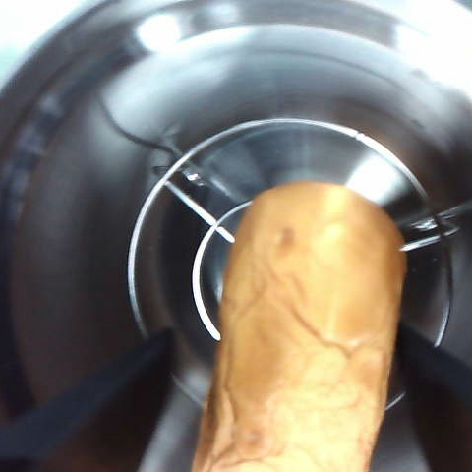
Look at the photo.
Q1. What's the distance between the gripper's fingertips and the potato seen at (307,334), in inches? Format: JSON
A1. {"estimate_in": 1}

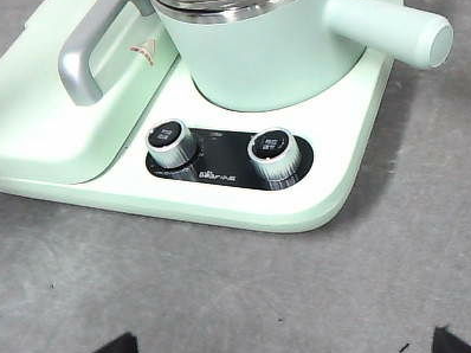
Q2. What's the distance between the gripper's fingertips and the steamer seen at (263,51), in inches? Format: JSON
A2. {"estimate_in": 11}

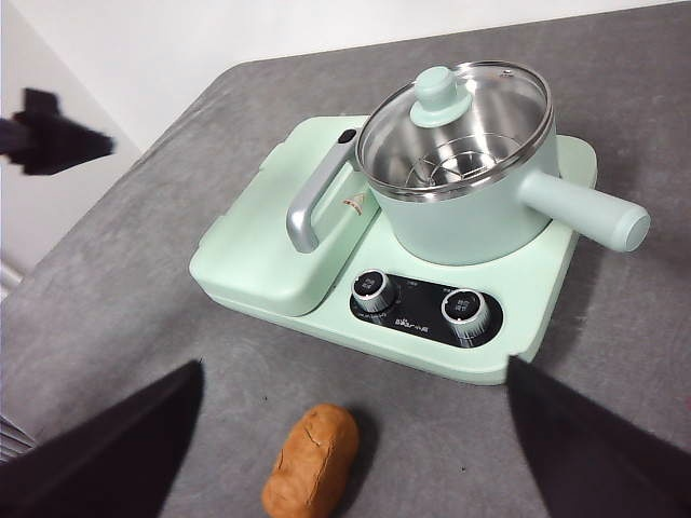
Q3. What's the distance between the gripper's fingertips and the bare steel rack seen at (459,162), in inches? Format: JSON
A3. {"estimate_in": 11}

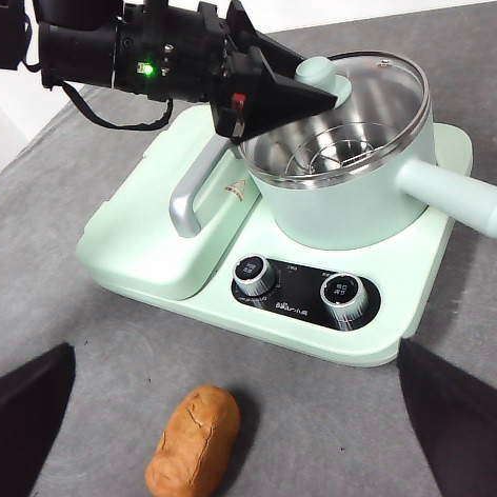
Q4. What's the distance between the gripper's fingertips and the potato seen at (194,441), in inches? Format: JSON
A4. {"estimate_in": 11}

